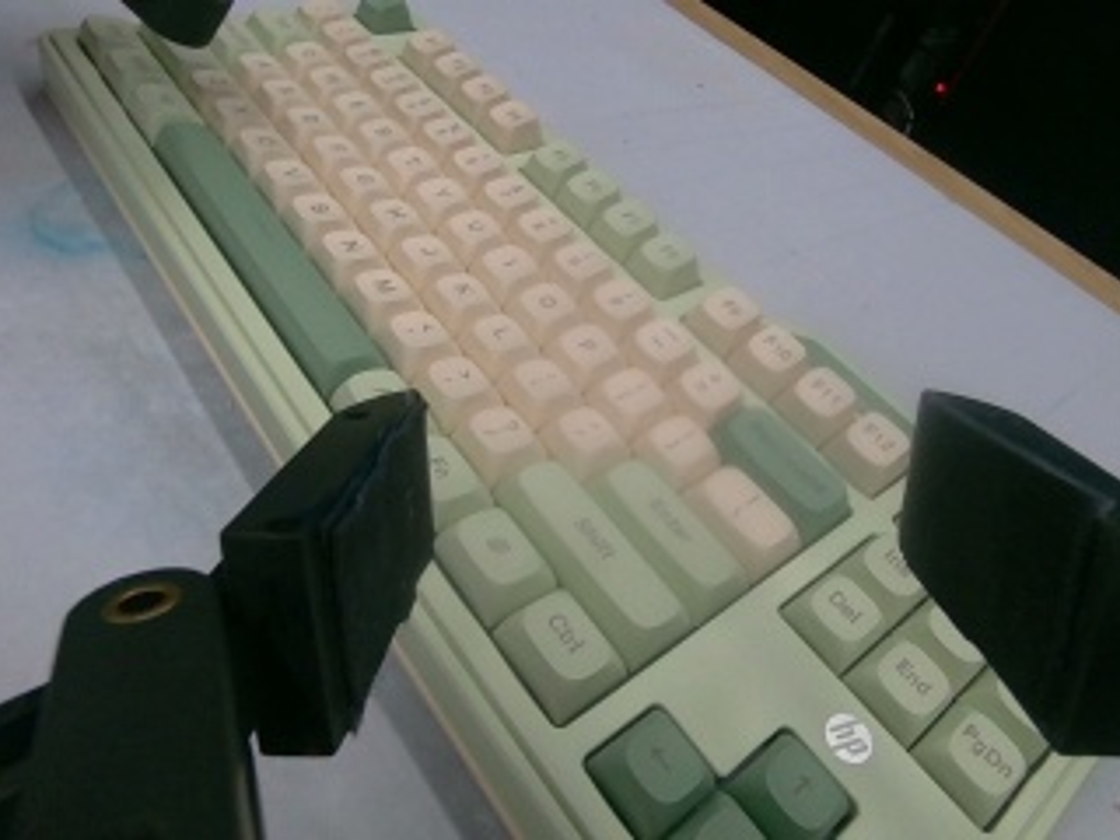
Input: Someone wants to drag the keyboard seen at x=698, y=673 to the green space bar seen at x=316, y=327. Do they drag it right or left in the picture?
Output: left
Input: To head to the keyboard seen at x=698, y=673, should the green space bar seen at x=316, y=327 move down or up in the image?
Output: down
Input: the spot where the keyboard seen at x=698, y=673 is: what camera-relative move (left/right, up/down, forward/back) gets the Ctrl key seen at x=554, y=645 there? (Unit: cm) A rough figure will do. Positive means right and down and forward.
Output: (+3, +1, +1)
Input: Is the Ctrl key seen at x=554, y=645 wider than 3.5 cm in width? Return a boolean.
Output: false
